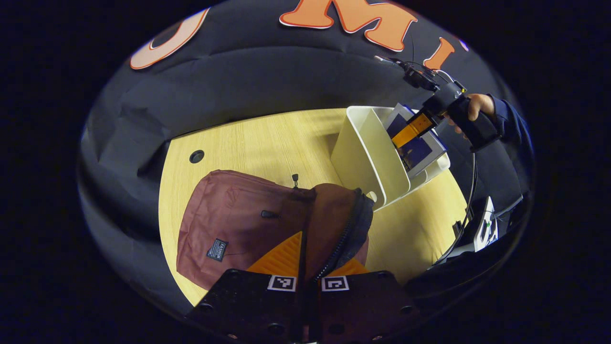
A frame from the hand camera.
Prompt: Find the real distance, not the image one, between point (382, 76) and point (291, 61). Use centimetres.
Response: 33.4 cm.

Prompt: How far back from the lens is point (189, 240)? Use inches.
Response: 8.7 in.

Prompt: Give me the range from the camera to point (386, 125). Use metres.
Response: 0.338 m.

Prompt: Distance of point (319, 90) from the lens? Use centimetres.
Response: 42.9 cm.

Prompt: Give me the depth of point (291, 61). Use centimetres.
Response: 28.1 cm.

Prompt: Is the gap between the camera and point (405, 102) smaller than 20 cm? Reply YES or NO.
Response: NO.

